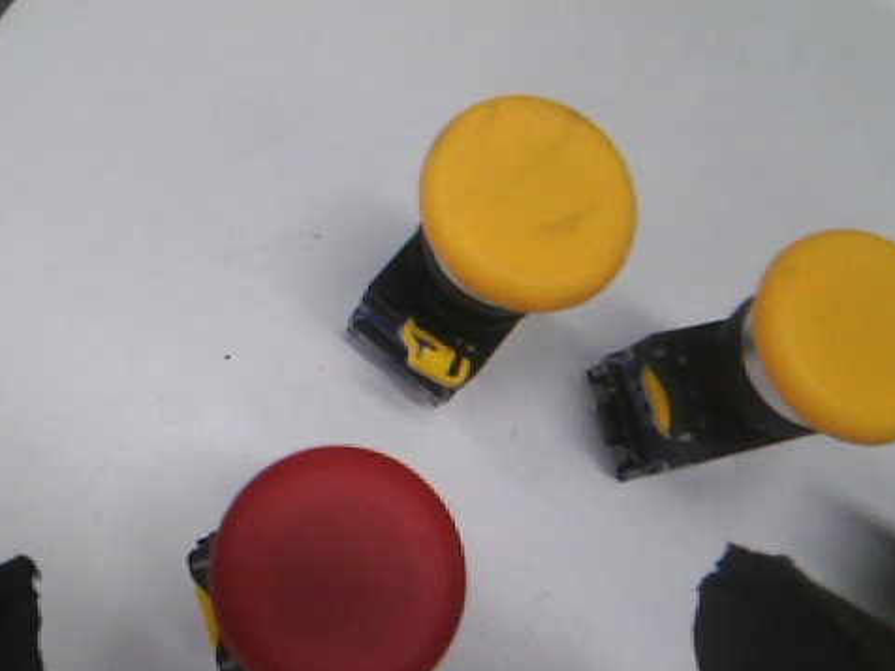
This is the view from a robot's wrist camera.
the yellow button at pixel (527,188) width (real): 3.7 centimetres.
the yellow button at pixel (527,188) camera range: 15.6 centimetres.
